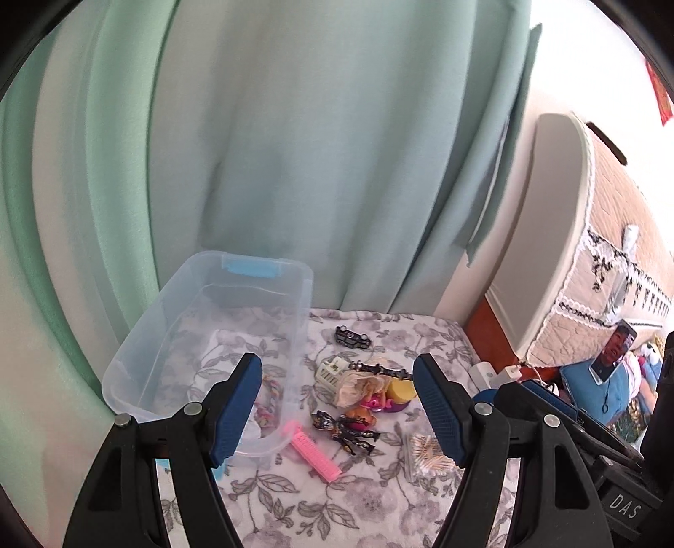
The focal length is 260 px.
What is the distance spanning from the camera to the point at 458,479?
10.89 inches

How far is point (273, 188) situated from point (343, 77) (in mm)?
186

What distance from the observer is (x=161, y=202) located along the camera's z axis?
0.988 ft

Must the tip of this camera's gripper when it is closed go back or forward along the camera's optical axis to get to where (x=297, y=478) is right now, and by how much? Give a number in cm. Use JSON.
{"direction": "forward", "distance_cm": 13.6}

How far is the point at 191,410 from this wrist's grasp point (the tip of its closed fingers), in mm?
77

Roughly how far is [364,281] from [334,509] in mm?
381

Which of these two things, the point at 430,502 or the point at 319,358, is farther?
the point at 319,358

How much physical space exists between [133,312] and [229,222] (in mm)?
229

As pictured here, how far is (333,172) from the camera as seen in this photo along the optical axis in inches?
13.85

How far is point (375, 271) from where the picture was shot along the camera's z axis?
18.33 inches

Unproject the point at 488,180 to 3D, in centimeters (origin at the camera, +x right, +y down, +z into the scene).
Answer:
(26.3, -18.9, 36.3)

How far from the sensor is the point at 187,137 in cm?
26.5

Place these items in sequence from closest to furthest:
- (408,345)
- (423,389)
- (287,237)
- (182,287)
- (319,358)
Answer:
(423,389) < (182,287) < (287,237) < (319,358) < (408,345)

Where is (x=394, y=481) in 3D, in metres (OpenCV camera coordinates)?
(0.081, 0.263, 0.277)

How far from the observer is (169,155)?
0.267m

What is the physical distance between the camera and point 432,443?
32.1 cm

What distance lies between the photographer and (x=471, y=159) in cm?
33.7

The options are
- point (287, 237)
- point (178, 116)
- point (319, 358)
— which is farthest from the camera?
point (319, 358)

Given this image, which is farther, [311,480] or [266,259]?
[266,259]

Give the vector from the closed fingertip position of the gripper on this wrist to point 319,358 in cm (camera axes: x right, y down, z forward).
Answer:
(-2.8, 8.8, 31.4)

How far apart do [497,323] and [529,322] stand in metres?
0.091

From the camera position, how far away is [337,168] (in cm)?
34.9

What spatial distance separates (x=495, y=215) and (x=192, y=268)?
50.2 cm

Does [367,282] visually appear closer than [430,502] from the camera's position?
No

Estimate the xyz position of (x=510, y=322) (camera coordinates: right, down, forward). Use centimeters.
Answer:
(34.8, 6.6, 43.0)

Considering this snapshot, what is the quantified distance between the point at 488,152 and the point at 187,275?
50.7 centimetres

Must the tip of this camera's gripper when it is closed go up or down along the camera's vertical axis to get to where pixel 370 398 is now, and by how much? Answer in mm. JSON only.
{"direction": "down", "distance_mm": 121}
